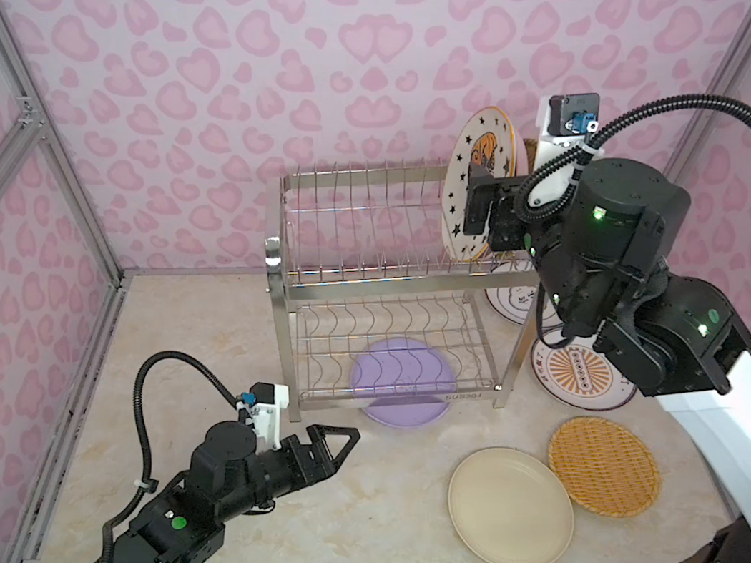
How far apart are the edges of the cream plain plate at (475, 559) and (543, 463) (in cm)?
20.0
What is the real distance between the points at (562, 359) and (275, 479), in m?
0.67
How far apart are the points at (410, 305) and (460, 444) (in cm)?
30.3
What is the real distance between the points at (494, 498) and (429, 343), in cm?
31.3
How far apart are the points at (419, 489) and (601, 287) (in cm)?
59.5
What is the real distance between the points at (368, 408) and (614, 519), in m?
0.43
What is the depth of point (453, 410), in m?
0.99
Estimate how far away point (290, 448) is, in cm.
65.8
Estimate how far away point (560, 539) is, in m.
0.84
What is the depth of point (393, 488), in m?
0.90
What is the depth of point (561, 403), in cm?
98.6
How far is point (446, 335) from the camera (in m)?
1.07
